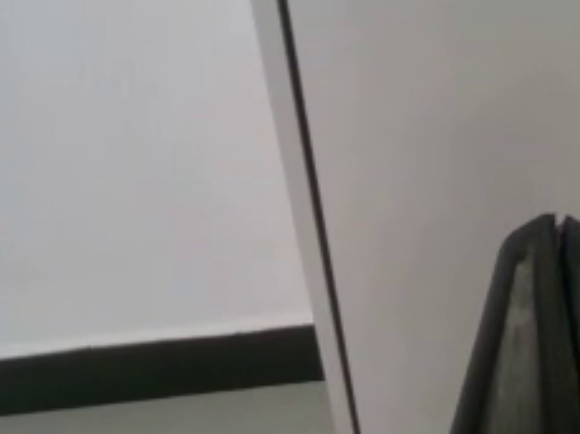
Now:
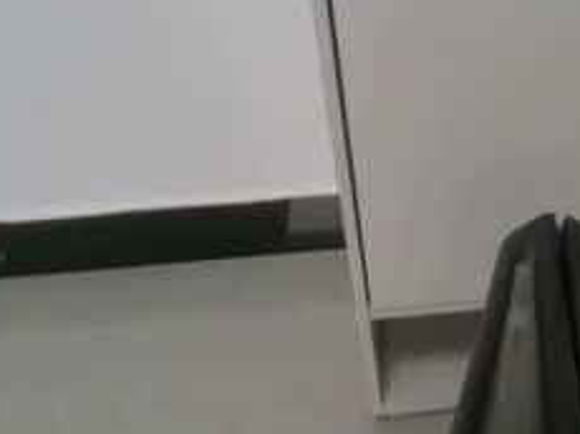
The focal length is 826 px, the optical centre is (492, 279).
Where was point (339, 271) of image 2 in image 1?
[333, 417]
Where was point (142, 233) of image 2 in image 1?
[97, 372]
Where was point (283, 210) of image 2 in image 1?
[266, 343]
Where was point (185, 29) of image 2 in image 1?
[137, 146]
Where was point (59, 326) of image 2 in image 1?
out of view
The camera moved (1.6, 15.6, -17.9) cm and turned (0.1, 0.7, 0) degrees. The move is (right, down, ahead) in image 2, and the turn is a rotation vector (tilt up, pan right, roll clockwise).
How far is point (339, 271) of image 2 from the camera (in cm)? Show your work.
In image 1: (333, 417)
Lens distortion: small
With the camera's turn undone = (333, 417) rotated by (-0.1, -0.7, 0) degrees = (322, 419)
Parallax in y = 419 − 271 = 148 px
Pixels from centre = 419 − 279 = 140 px
Depth = (focal length × move down − pixels from centre × move ahead) ÷ parallax = (826 × 15.6 − 140 × (-17.9)) ÷ 148 = (12885.6 − (-2506)) ÷ 148 = 15391.6 ÷ 148 = 104.0 cm
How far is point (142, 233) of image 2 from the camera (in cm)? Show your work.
In image 1: (97, 372)
Lens distortion: small
With the camera's turn undone = (97, 372) rotated by (-0.1, -0.7, 0) degrees = (84, 374)
Parallax in y = 374 − 233 = 141 px
Pixels from centre = 374 − 279 = 95 px
Depth = (focal length × move down − pixels from centre × move ahead) ÷ parallax = (826 × 15.6 − 95 × (-17.9)) ÷ 141 = (12885.6 − (-1700.5)) ÷ 141 = 14586.1 ÷ 141 = 103.4 cm
